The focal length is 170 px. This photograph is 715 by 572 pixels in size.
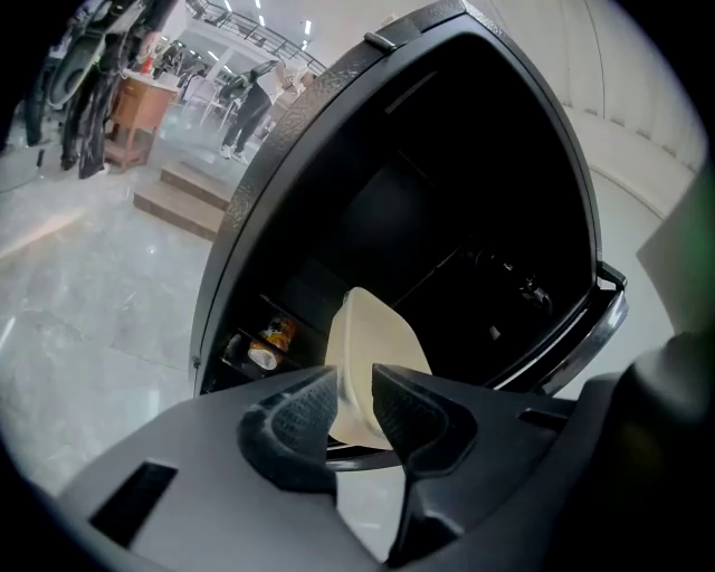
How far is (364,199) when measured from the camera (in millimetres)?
393

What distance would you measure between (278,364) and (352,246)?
33.3cm

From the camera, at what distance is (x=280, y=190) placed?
100 mm

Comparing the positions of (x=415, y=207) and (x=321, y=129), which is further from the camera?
(x=415, y=207)

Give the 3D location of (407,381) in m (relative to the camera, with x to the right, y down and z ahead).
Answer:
(0.024, 0.048, 0.075)

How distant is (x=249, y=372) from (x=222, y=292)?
239 mm

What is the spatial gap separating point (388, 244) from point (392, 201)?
0.110 metres

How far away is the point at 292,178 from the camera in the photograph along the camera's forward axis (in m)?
0.096

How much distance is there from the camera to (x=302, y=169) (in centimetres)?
9.5

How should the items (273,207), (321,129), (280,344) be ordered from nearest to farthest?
(321,129) → (273,207) → (280,344)

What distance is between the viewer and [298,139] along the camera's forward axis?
0.084m

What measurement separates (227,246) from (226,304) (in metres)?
0.065

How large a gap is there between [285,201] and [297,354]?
0.937 ft

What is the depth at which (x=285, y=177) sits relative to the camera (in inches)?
3.77

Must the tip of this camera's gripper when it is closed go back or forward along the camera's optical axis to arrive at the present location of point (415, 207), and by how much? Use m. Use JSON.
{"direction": "forward", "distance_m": 0.286}

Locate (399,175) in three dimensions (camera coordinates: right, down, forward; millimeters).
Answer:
(100, -265, 365)

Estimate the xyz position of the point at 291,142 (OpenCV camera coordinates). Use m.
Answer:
(-0.043, -0.091, 0.085)

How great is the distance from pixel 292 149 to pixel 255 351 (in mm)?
322

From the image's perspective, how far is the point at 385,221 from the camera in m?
0.416

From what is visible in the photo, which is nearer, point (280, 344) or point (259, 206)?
point (259, 206)

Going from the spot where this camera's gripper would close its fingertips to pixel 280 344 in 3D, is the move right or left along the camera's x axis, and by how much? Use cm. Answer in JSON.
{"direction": "left", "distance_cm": 15.3}

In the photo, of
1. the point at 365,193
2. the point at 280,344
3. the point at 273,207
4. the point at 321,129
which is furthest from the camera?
the point at 365,193

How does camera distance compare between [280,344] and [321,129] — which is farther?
[280,344]

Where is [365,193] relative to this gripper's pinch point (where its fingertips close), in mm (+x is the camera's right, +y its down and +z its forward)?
(11, -278, 277)

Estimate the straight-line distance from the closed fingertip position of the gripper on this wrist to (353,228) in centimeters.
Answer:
37.5

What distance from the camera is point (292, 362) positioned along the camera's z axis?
29.1 centimetres

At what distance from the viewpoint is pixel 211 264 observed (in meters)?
0.125
